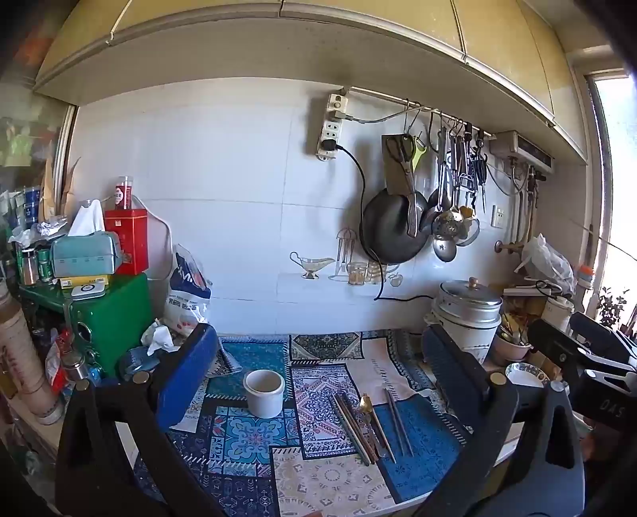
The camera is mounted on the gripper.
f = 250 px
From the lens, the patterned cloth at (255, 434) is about 16.0 inches away.
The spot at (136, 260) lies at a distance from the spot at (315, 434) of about 25.3 inches.
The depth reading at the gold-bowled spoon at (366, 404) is 20.6 inches.
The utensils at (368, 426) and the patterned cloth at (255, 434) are 9.9 inches apart.
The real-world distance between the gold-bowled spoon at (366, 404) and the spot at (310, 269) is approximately 16.1 inches.
